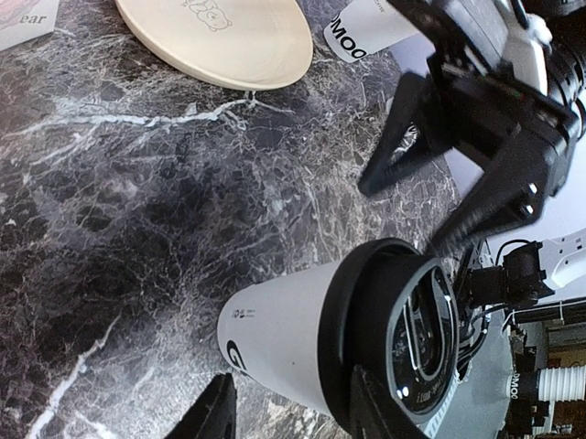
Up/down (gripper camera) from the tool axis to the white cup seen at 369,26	up
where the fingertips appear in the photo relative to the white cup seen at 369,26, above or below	below
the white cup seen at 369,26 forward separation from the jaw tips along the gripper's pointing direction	0.310 meters
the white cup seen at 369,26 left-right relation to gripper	right
